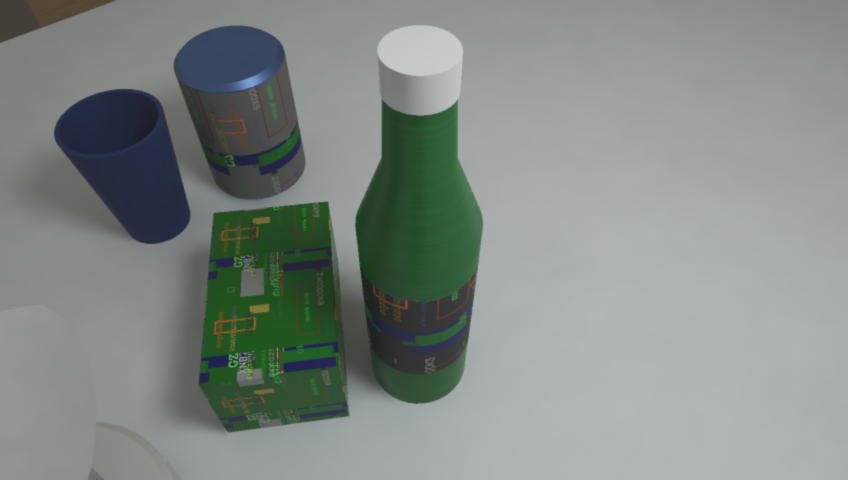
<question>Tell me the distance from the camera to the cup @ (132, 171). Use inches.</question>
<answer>15.4</answer>
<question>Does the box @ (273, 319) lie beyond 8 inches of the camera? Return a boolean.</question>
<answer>True</answer>
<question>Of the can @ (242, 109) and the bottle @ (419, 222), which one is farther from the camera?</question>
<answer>can</answer>
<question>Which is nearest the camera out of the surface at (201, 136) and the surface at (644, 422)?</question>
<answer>surface at (644, 422)</answer>
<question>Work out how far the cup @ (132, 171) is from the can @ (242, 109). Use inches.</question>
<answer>3.1</answer>
